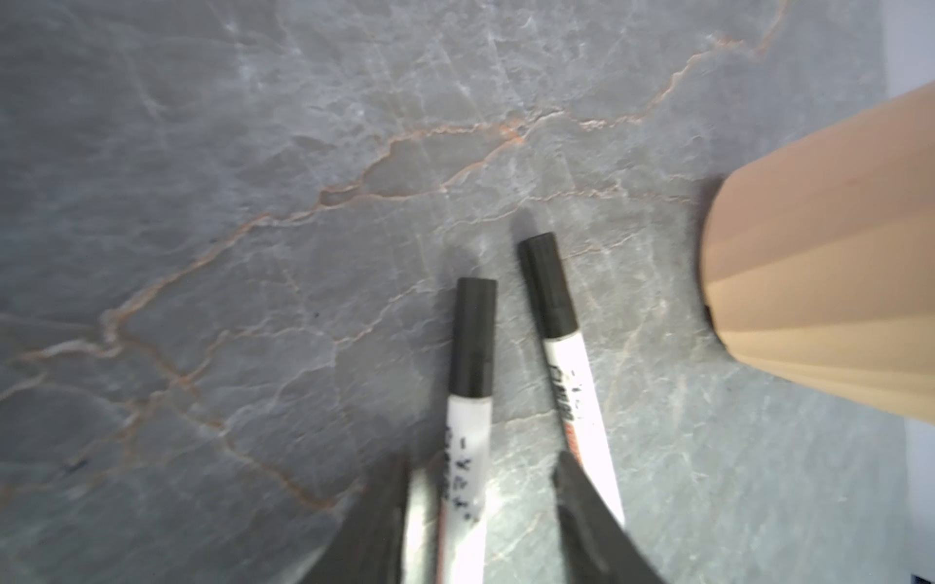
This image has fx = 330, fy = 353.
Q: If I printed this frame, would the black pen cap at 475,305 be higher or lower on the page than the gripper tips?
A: higher
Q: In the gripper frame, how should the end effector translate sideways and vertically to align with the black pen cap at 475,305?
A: right by 0.2 cm, then up by 3.7 cm
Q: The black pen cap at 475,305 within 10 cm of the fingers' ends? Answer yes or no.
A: yes
